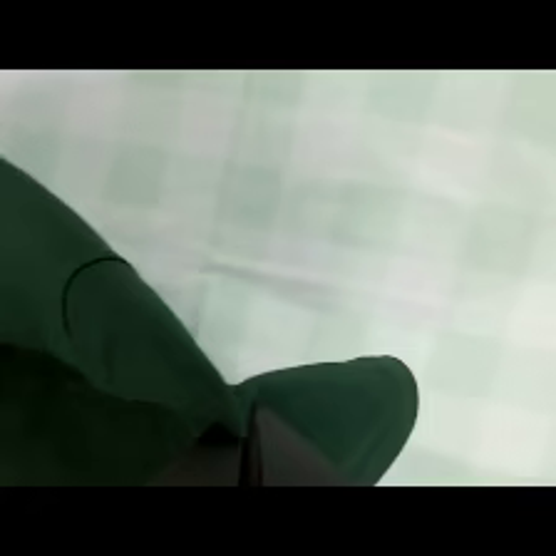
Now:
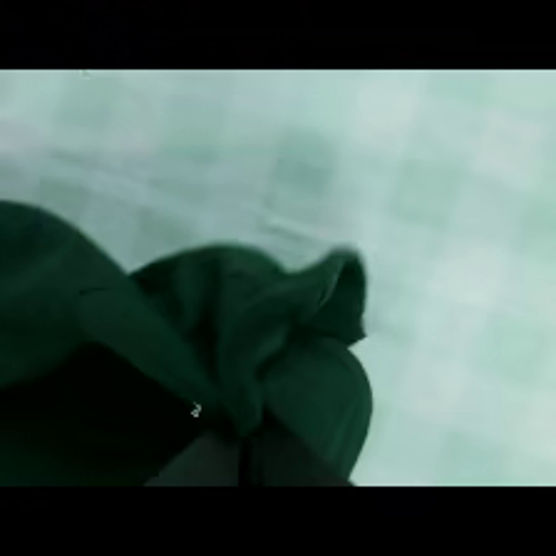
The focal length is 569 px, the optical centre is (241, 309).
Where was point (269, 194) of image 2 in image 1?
[203, 234]
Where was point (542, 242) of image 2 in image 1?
[473, 253]
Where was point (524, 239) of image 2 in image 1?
[455, 252]
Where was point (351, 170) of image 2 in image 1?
[279, 202]
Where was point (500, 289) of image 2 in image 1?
[438, 304]
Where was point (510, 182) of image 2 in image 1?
[434, 198]
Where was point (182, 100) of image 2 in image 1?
[111, 153]
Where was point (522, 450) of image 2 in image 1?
[481, 465]
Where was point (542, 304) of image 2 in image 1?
[481, 314]
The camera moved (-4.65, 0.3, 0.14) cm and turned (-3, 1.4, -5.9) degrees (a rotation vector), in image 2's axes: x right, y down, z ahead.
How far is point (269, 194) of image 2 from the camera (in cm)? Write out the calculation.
Same point in image 1: (203, 234)
Lens distortion: small
Corrected for the turn = (203, 234) rotated by (3, -1.4, 5.9) degrees = (198, 199)
Parallax in x = 198 - 269 = -71 px
Pixels from centre = 198 - 241 = -43 px
Depth = (focal length * move right - pixels from centre * move ahead) / parallax = (569 * (-4.65) - (-43) * 0.14) / (-71) = (-2645.85 - (-6.02)) / (-71) = -2639.83 / (-71) = 37.2 cm
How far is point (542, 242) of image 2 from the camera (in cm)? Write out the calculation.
Same point in image 1: (473, 253)
Lens distortion: small
Corrected for the turn = (473, 253) rotated by (3, -1.4, 5.9) degrees = (464, 247)
Parallax in x = 464 - 542 = -78 px
Pixels from centre = 464 - 241 = 223 px
Depth = (focal length * move right - pixels from centre * move ahead) / parallax = (569 * (-4.65) - 223 * 0.14) / (-78) = (-2645.85 - 31.22) / (-78) = -2677.07 / (-78) = 34.3 cm
